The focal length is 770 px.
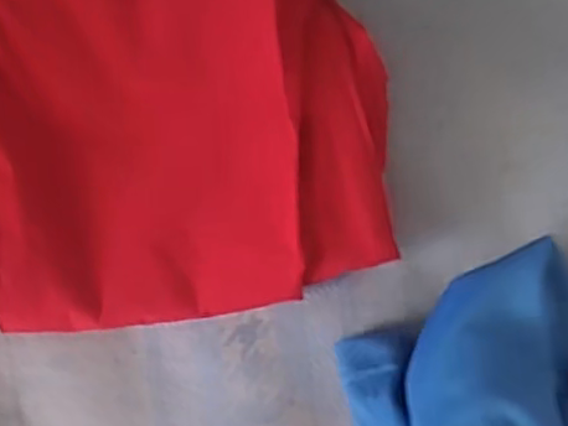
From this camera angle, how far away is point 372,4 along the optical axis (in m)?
0.47

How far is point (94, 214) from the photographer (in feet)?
1.35

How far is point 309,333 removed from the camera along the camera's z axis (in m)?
0.45

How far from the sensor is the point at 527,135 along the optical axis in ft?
1.55

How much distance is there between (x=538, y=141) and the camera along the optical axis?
0.47m

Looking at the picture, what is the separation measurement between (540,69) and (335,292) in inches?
7.03

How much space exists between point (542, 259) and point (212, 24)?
0.21 m

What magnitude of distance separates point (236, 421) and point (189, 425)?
1.09 inches

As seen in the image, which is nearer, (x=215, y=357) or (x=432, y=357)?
(x=432, y=357)

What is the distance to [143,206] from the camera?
417 millimetres

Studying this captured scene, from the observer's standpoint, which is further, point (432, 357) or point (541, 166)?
point (541, 166)

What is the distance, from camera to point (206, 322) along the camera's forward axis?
0.44 metres

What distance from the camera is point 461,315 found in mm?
398

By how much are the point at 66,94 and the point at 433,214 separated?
0.22 metres

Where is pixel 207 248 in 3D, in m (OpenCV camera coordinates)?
(-0.042, 0.019, 0.417)

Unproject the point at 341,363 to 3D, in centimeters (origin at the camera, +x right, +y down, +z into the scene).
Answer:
(3.1, 8.4, 42.8)

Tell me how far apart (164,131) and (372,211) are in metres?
0.12

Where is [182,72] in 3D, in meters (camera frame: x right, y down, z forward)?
(-0.056, -0.076, 0.426)

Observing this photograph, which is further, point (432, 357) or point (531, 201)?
point (531, 201)

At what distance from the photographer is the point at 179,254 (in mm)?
416

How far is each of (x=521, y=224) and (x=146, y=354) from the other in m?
0.23
